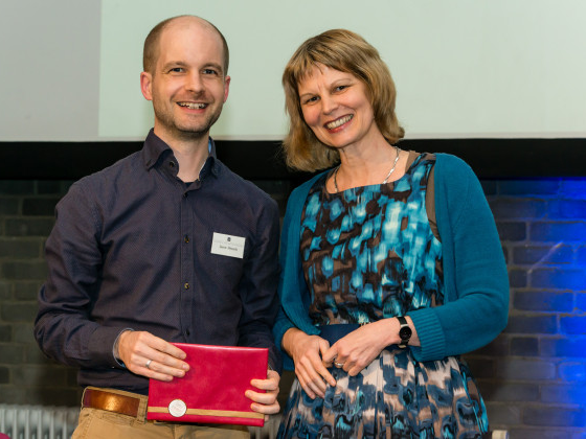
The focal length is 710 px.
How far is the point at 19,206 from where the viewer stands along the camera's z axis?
4.33 meters

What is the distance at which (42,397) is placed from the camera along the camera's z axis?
4253mm

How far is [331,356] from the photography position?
1707 mm

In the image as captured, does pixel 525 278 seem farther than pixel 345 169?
Yes

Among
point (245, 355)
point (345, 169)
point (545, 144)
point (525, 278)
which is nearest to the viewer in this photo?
point (245, 355)

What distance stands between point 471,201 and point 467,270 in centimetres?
17

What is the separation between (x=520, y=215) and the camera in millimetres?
3729

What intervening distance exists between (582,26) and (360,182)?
173 centimetres

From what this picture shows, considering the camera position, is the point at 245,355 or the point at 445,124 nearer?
the point at 245,355

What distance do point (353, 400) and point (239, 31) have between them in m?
2.12

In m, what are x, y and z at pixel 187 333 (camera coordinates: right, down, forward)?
(-0.26, 0.29, 1.80)

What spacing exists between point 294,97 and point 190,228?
1.57ft

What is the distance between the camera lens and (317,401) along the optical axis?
5.76ft

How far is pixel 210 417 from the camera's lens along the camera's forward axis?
1.61 metres

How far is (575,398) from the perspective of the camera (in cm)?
368

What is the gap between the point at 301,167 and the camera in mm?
2135

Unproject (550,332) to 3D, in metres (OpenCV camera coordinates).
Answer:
(1.34, 0.59, 3.70)

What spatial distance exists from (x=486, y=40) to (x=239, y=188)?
5.42ft

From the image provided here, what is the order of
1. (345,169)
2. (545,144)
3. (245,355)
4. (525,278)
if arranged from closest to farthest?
(245,355), (345,169), (545,144), (525,278)

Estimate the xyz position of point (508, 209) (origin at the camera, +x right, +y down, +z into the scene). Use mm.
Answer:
(1124, -52, 3739)

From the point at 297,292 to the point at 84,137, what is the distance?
196 centimetres

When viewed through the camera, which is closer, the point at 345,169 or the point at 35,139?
the point at 345,169

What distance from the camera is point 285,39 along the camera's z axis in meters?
3.29
